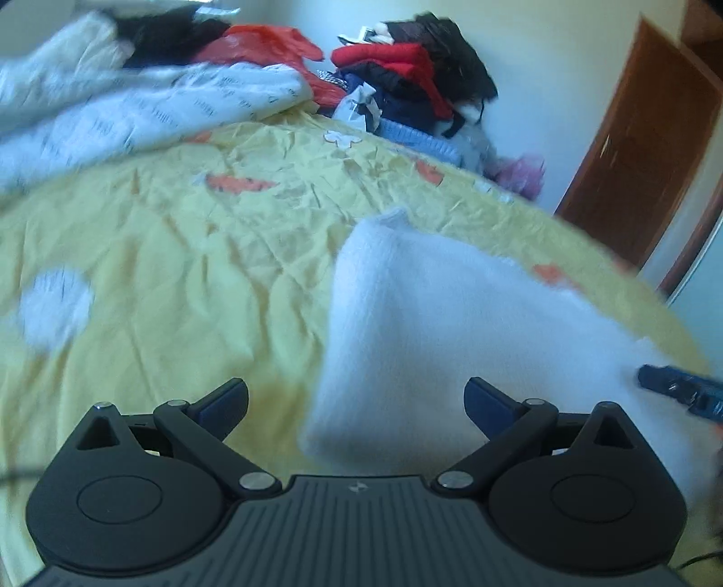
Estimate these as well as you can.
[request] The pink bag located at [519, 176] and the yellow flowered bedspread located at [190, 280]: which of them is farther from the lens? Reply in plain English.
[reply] The pink bag is the more distant one.
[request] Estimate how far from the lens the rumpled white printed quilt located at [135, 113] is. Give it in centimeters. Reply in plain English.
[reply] Roughly 29.0 centimeters.
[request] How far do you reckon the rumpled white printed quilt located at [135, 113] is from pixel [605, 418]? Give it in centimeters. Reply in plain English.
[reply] 47.5 centimeters or so.
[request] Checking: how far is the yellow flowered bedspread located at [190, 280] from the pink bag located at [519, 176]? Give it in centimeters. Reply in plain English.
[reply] Looks like 206.8 centimeters.
